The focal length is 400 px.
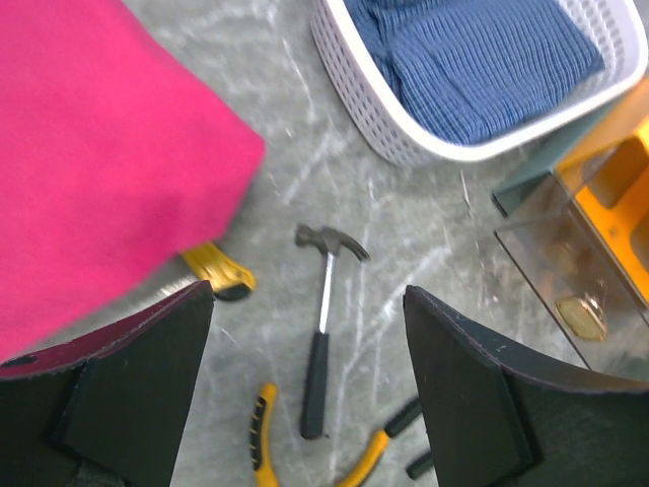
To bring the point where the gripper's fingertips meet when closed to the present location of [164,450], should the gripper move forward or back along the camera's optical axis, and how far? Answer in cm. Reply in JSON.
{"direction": "back", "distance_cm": 4.1}

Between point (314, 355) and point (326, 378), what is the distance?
21 mm

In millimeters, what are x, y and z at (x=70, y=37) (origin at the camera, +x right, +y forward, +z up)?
(-160, 248, 132)

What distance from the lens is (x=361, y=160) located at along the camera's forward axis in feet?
1.220

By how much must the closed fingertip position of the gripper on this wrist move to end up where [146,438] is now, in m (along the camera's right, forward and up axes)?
(-0.038, -0.053, -0.030)

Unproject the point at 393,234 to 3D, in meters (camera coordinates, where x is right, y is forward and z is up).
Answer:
(0.066, 0.369, 0.010)

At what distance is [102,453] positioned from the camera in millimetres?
78

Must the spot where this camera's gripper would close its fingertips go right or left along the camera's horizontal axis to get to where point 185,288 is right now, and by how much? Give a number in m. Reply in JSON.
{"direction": "left", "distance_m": 0.041}

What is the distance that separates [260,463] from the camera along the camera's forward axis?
280 mm

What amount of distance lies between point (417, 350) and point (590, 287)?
20.8 cm

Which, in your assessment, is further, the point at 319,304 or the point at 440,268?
the point at 440,268

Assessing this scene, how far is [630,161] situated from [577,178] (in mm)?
141

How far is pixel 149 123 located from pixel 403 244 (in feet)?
0.770

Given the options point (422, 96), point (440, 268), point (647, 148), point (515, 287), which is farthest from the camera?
point (515, 287)

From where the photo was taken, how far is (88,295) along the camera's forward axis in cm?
22.9

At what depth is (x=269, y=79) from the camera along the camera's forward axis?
0.355m

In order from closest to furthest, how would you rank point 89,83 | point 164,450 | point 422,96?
point 164,450, point 89,83, point 422,96

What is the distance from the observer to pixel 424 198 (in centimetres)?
38.9

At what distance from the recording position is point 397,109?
287 millimetres

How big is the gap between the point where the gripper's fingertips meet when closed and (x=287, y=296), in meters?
0.178

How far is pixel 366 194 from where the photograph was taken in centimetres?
36.7

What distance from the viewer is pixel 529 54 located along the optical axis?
39.5 cm

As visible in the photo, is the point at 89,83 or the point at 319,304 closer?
the point at 89,83

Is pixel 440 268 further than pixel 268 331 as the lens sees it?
Yes

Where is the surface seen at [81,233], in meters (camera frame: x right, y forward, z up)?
(-0.139, 0.226, 0.007)

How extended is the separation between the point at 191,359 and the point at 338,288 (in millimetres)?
220

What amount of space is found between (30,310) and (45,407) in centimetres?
19.9
